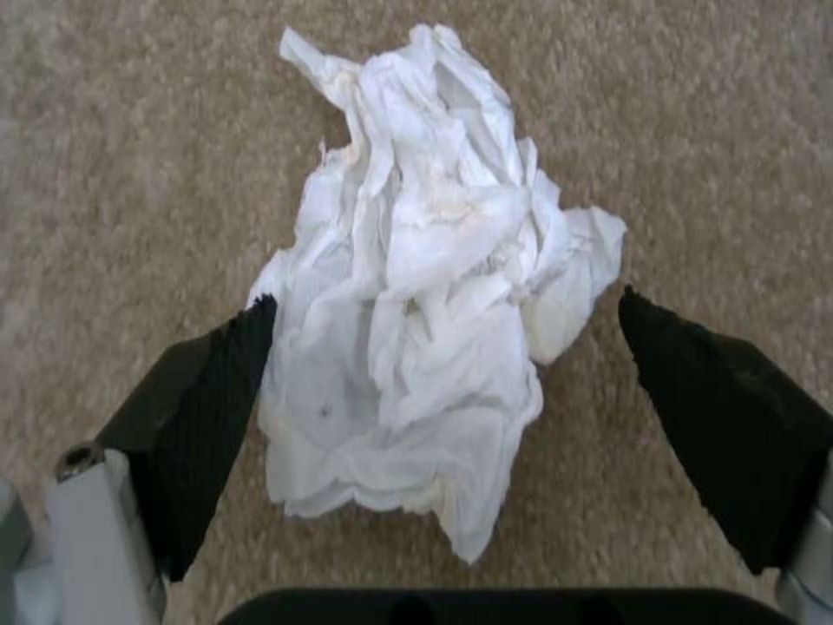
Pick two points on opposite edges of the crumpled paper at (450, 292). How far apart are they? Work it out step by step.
Real size ≈ 9.3 cm
Edges: (262, 269), (591, 310)
Size in the image = √((591 - 262)² + (310 - 269)²) = 332 px
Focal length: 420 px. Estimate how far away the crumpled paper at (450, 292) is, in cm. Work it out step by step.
Distance from the camera = focal length · real size / size in the image = 420 · 9.3 / 332 = 11.8 cm
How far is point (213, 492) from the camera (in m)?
0.086
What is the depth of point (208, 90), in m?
0.138
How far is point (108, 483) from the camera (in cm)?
6.4
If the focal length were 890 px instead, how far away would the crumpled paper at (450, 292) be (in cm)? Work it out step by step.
Distance from the camera = focal length · real size / size in the image = 890 · 9.3 / 332 = 24.9 cm
